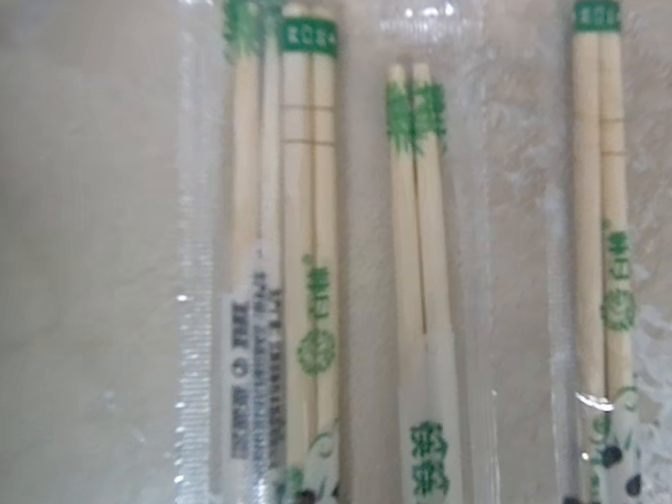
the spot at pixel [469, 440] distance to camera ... 13 cm
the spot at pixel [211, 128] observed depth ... 13 cm
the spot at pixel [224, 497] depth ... 13 cm
